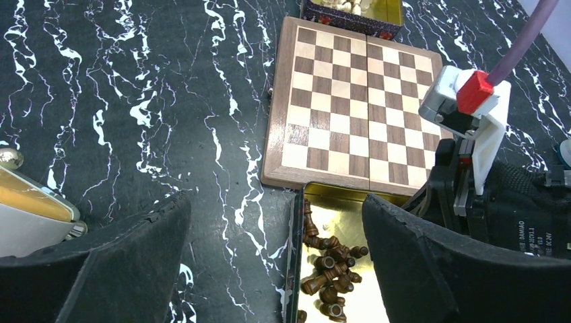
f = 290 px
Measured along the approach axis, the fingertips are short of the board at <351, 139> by 8.2 in.
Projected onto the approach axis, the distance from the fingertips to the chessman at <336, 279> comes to 1.1 in.
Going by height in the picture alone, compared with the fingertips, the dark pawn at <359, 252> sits lower.
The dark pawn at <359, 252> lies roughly 10.1 in from the fingertips.
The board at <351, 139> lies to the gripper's right.
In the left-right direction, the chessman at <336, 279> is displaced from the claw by 2.6 in to the right.
